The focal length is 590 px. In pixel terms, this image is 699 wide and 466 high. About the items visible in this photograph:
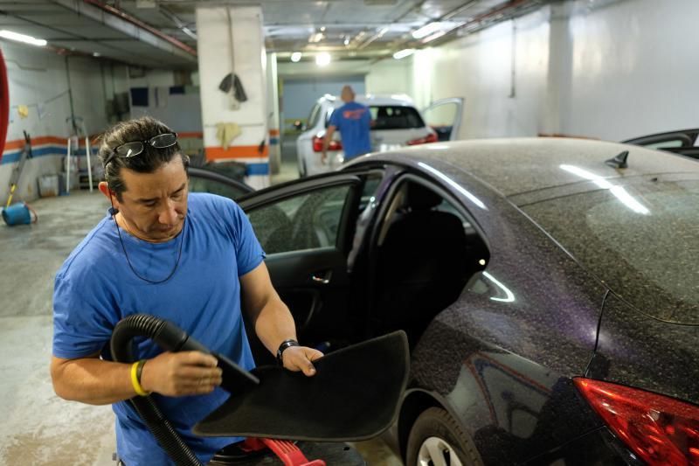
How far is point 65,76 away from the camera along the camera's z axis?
14.5m

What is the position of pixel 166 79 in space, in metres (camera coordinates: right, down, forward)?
(-5.75, -4.83, 18.66)

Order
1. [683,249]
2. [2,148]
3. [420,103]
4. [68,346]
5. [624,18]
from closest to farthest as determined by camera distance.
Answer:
[68,346] → [683,249] → [2,148] → [624,18] → [420,103]

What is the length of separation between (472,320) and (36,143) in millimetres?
12709

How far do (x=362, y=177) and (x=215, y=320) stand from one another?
165 cm

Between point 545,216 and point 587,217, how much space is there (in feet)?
0.46

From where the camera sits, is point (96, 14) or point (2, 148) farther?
point (96, 14)

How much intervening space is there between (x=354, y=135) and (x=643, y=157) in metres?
5.96

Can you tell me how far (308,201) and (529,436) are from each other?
7.56 feet

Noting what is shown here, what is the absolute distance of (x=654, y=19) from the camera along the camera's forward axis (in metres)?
7.50

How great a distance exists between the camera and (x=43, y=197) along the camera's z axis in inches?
490

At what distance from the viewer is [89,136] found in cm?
1505

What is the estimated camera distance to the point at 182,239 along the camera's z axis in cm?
156

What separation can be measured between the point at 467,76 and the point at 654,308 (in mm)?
13602

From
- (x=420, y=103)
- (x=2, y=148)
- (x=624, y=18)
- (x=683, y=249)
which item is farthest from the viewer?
(x=420, y=103)

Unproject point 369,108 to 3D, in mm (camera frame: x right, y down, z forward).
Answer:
(301, -1897, 9086)

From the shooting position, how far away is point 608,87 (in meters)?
8.66

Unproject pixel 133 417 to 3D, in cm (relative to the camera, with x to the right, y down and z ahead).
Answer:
(-59, 50, 162)

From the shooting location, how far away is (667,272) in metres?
1.69

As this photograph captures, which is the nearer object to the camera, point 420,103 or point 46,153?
point 46,153

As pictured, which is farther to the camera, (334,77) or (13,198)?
(334,77)

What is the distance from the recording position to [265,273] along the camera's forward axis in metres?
1.83

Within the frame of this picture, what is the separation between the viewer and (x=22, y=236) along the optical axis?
8.30m
